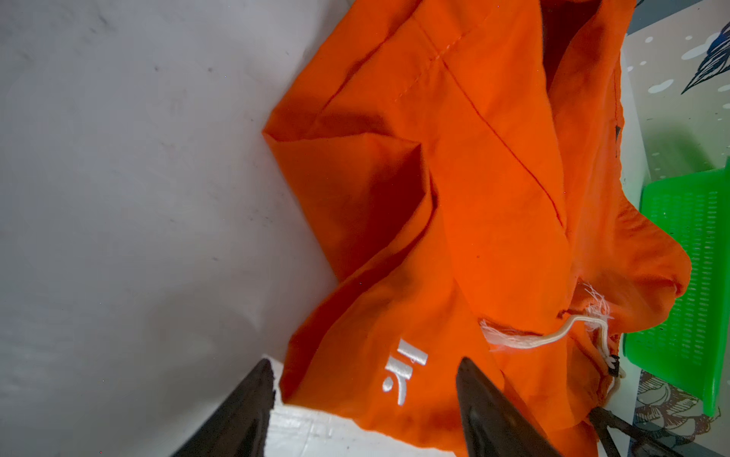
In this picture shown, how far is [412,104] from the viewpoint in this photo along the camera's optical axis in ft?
0.40

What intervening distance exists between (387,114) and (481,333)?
0.451 feet

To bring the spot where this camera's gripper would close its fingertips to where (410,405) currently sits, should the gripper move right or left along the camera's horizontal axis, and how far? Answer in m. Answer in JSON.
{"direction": "right", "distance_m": 0.025}

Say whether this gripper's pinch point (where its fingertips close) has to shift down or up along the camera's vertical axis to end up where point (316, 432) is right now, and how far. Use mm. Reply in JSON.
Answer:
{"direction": "down", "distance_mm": 38}

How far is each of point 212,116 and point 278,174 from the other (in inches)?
1.10

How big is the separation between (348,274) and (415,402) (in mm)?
79

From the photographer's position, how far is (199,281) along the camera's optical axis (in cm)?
8.8

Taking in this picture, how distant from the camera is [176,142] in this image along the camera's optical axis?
0.272 feet

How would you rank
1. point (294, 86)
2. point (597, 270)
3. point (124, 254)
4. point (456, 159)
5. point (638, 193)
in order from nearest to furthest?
point (124, 254)
point (294, 86)
point (456, 159)
point (597, 270)
point (638, 193)

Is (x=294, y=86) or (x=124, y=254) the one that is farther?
(x=294, y=86)

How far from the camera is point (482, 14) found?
0.13 m

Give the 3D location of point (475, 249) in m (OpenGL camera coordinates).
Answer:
(0.068, -0.015, -0.157)

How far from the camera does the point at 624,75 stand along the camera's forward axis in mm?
384

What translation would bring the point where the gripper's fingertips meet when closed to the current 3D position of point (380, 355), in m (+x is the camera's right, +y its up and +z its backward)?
(0.008, -0.003, -0.017)

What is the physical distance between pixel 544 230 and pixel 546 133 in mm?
53

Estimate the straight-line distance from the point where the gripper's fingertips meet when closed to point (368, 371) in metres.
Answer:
0.01

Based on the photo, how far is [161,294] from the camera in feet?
0.27

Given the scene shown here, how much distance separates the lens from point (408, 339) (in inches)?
5.08

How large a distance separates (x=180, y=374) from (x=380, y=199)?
0.298 feet

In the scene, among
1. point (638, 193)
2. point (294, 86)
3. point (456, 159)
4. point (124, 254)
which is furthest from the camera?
point (638, 193)

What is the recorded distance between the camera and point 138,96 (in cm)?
7.7

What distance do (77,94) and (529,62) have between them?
0.598ft

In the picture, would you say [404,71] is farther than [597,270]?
No

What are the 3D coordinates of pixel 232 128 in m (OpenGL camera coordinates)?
(-0.047, 0.032, -0.092)

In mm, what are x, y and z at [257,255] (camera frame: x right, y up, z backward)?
(-41, -12, -99)

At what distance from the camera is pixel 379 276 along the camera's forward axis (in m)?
0.10

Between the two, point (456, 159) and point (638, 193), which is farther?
point (638, 193)
